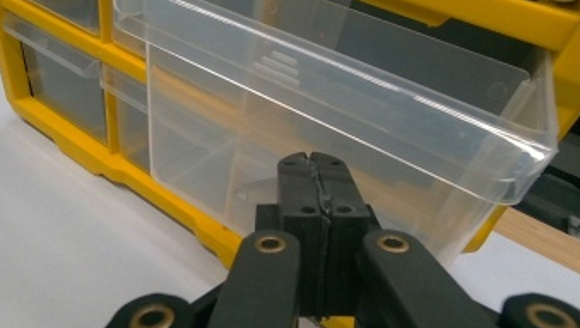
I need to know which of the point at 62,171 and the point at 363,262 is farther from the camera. The point at 62,171
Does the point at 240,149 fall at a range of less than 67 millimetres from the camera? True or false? False
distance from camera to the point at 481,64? 147 millimetres
